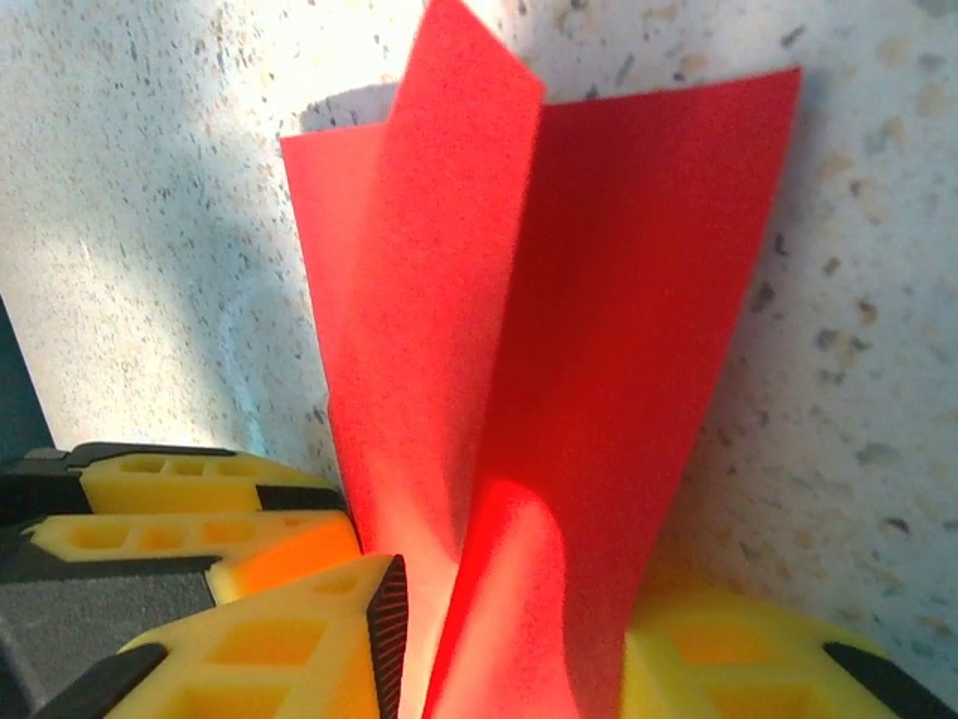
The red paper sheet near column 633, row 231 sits 58 mm from the gripper's fingertips.
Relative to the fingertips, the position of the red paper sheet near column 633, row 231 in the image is higher.
